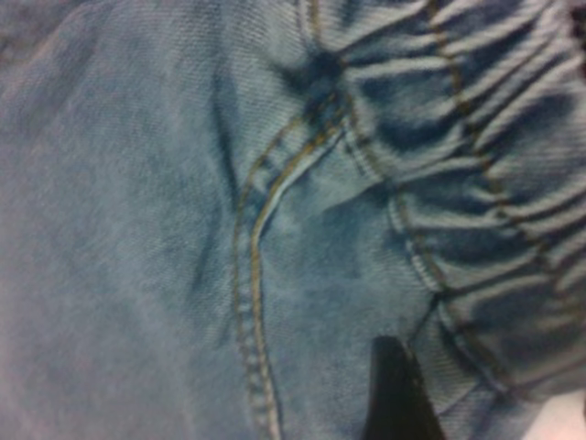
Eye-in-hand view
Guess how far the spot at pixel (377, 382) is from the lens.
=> The camera is 10 cm from the spot at pixel (377, 382).
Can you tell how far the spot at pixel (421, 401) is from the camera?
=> Maybe 10 cm.
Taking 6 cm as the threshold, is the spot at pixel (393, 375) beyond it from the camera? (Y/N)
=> Y
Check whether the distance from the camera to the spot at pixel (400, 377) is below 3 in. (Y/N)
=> N
